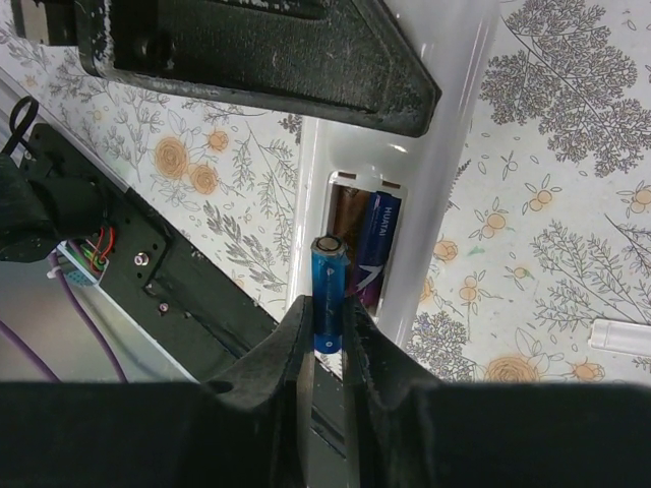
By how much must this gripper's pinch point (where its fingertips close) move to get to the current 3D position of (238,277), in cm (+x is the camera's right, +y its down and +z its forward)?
(-8.4, 1.2, 27.1)

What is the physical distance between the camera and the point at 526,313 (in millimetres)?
333

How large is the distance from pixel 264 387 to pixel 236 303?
0.36 m

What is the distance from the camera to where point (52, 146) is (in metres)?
0.46

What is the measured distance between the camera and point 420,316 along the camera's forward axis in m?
0.36

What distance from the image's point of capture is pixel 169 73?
112mm

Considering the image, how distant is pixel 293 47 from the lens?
0.352 ft

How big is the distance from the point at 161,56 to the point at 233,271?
32.2 centimetres

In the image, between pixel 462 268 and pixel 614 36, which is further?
pixel 462 268

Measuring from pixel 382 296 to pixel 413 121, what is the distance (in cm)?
6.5

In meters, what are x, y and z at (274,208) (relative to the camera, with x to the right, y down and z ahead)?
(-0.045, -0.031, 0.392)

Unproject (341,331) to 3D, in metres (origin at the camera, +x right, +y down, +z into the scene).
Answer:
(0.005, 0.028, 0.139)

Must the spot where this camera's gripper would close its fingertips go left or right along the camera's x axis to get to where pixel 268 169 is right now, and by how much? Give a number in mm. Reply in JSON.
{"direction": "left", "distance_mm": 51}

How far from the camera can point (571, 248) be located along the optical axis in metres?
0.31

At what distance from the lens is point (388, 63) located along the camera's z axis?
10.5 cm

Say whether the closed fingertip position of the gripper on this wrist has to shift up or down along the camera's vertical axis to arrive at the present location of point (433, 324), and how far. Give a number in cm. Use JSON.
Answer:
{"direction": "down", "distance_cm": 4.7}

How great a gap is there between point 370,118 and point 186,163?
33.9 centimetres

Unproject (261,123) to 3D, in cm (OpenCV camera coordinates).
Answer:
(-5.4, -10.3, 37.9)

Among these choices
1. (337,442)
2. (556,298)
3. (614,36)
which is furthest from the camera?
(337,442)

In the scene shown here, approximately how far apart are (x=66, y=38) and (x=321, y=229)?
0.09 metres

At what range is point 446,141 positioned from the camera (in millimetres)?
123

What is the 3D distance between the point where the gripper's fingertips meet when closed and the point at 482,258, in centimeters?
22.3

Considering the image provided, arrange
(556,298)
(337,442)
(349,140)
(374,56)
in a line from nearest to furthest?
(374,56) → (349,140) → (556,298) → (337,442)

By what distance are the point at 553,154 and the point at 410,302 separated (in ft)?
0.71

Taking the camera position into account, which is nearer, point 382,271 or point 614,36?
point 382,271

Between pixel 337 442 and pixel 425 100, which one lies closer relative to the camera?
pixel 425 100

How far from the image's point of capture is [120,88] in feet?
1.39
